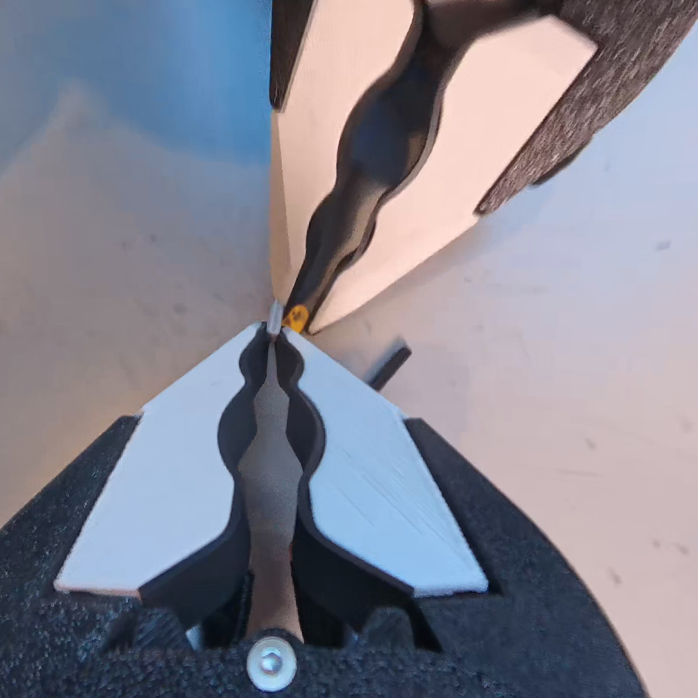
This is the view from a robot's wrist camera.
how far between the point at column 416, row 197 and the point at column 212, row 114
In metres, please. Just the number. 0.099
distance camera the point at column 481, row 263
In metres, please. Just the number. 0.185
How far back from the lens is the point at column 502, row 96 in metres? Just the number. 0.119
